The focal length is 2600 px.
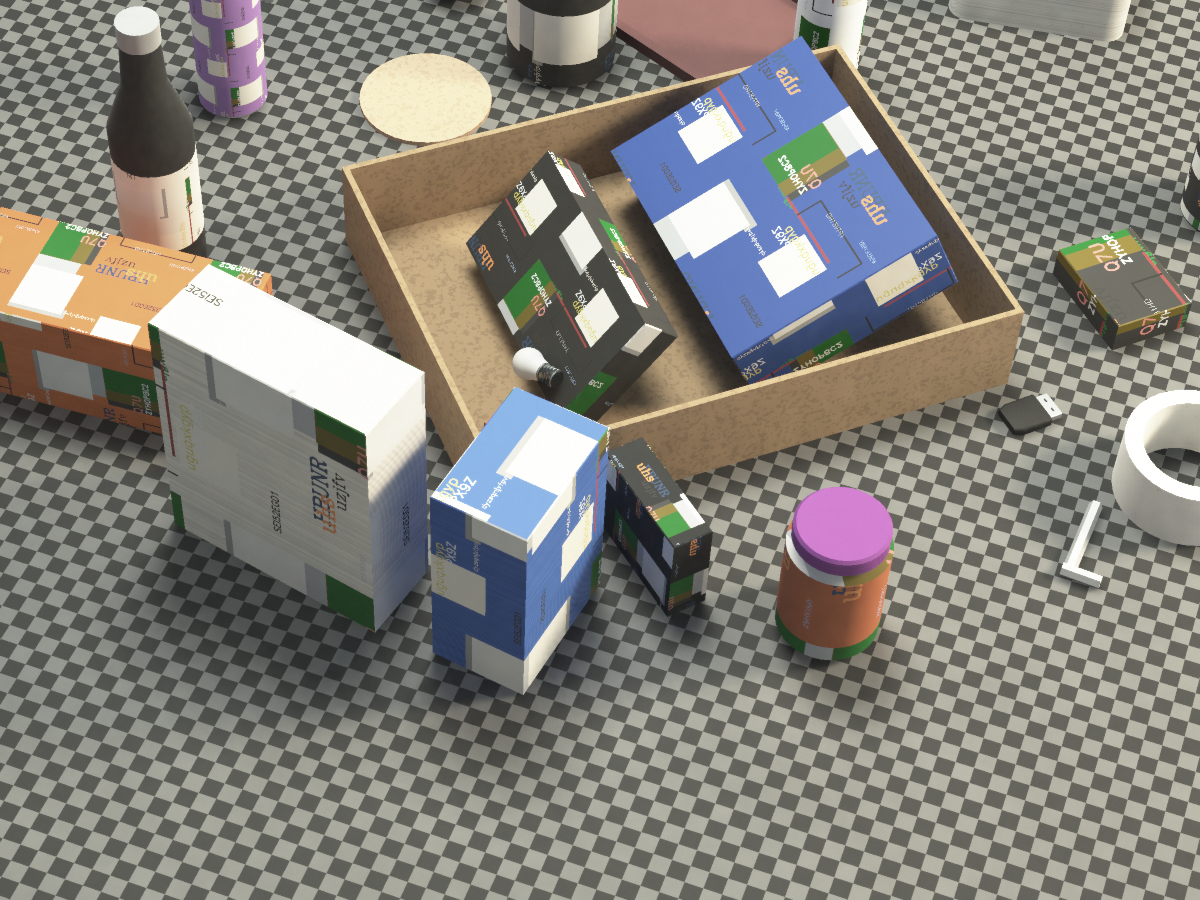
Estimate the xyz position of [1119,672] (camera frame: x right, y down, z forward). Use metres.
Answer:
(0.342, 0.146, 1.713)

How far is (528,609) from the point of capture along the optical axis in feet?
5.31

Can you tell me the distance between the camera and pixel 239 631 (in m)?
1.71

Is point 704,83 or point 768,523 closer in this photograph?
point 768,523

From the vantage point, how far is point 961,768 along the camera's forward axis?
5.443 feet

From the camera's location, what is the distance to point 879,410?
1838 millimetres

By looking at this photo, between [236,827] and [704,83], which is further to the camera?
[704,83]

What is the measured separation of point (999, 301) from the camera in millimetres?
1841

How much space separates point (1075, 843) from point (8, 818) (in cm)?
66.3

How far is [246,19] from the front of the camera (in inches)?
76.86

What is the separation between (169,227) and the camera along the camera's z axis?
185.3 cm

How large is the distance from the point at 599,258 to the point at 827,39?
32.3cm

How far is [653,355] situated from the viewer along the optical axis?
5.884ft

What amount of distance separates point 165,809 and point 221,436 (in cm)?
23.6

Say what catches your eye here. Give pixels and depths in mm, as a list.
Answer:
- hex key (1080, 548): 1768 mm
- jar (834, 573): 1637 mm

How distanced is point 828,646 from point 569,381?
0.879ft

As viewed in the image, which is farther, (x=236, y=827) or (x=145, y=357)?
(x=145, y=357)

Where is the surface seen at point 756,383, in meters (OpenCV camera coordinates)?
(0.106, -0.045, 1.765)
